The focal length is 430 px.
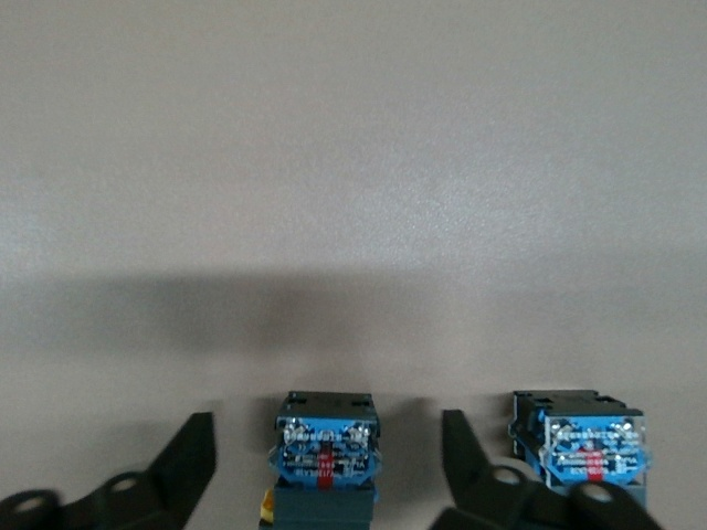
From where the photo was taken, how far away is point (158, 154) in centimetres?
15.9

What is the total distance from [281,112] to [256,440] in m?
0.124

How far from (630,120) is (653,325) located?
7.9cm

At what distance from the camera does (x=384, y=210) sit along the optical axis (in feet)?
0.527

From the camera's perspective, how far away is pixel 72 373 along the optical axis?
159 mm

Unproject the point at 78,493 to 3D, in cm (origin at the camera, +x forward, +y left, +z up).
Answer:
(16.0, 10.5, -8.6)

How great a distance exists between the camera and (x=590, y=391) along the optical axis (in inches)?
6.30

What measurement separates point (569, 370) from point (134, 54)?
7.99 inches

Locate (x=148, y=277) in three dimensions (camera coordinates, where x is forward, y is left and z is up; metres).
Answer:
(0.159, 0.078, -0.004)

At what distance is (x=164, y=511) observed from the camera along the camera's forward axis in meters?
0.089

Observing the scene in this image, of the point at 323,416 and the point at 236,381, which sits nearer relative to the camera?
the point at 323,416

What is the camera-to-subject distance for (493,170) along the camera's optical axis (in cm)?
16.1

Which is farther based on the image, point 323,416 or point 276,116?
point 276,116

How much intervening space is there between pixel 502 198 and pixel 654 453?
11.5cm

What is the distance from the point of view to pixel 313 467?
132mm

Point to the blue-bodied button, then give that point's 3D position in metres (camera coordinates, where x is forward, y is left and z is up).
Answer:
[325, 452], at (0.133, 0.010, -0.058)

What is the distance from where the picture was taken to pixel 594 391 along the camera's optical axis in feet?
0.523
